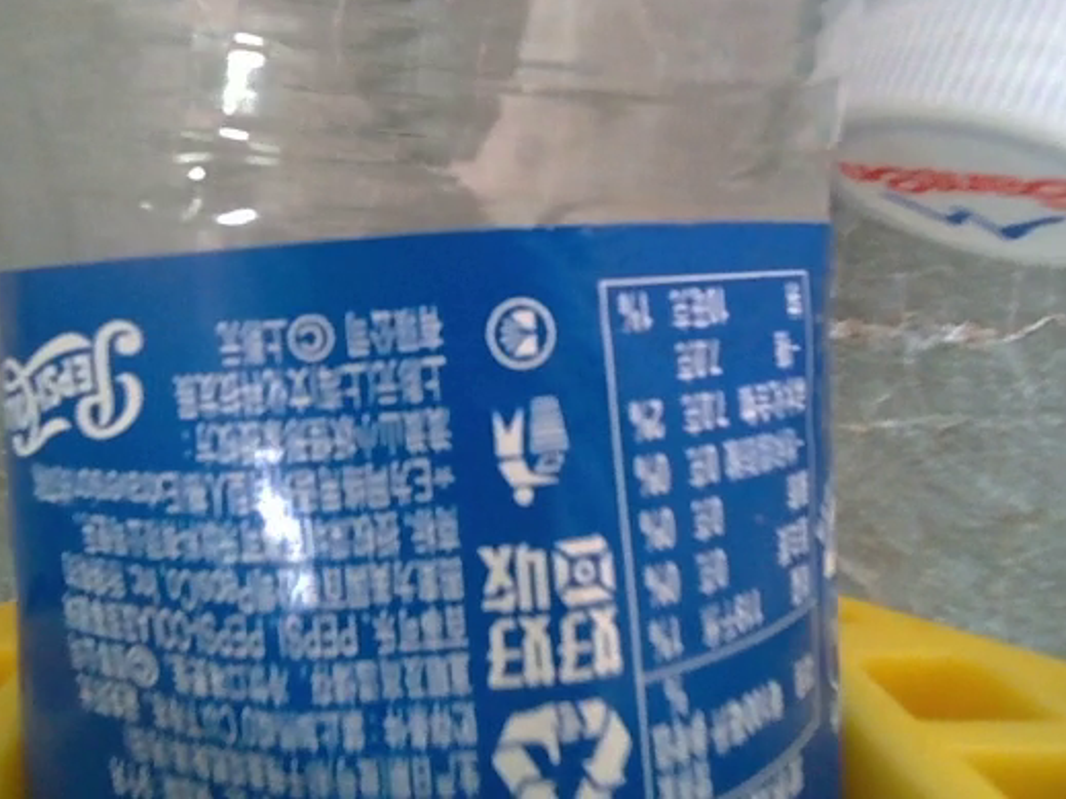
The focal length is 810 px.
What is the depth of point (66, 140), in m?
0.094
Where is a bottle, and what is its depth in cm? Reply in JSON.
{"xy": [405, 136], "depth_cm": 9.8}
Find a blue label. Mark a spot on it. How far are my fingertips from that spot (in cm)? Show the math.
Where the fingertips would meet: at (443, 607), depth ≈ 9.4 cm
Blue label: at (440, 512), depth ≈ 5.1 cm
Forward = object depth - fingertip depth = 5.1 - 9.4 = -4.3 cm
Right of the fingertips ≈ -0.1 cm
Down from the fingertips ≈ -2.2 cm
Straight-line distance = √(forward² + right² + down²) = √((-4.3)² + (-0.1)² + (-2.2)²) = 4.8 cm
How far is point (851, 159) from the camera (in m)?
0.077
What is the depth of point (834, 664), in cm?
6.2
